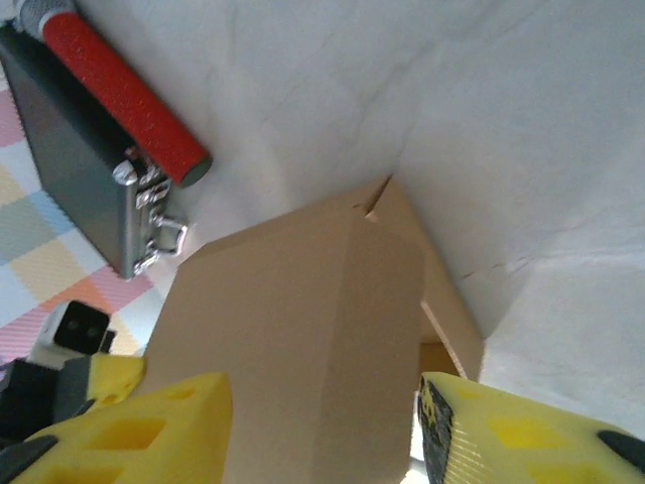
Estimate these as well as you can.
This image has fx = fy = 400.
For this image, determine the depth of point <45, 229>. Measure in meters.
0.712 m
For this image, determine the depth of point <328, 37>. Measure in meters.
0.222 m
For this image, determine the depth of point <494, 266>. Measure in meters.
0.233 m
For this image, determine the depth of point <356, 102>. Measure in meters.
0.234 m
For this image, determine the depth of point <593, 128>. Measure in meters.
0.164 m
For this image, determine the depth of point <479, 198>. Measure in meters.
0.216 m
